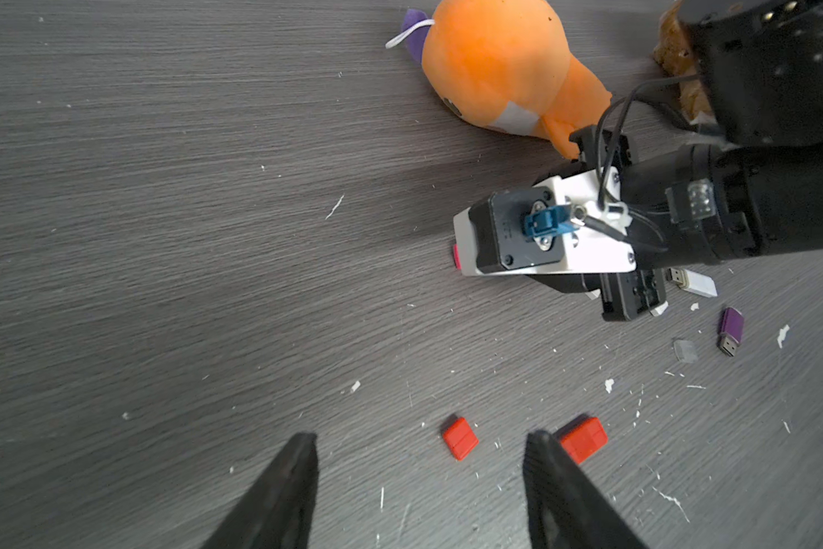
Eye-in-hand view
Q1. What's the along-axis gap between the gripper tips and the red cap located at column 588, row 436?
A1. 108mm

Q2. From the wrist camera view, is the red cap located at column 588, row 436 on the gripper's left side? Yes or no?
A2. no

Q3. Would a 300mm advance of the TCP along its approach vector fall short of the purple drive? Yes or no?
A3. no

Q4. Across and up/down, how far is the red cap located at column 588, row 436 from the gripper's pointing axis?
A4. 117mm to the right / 134mm down

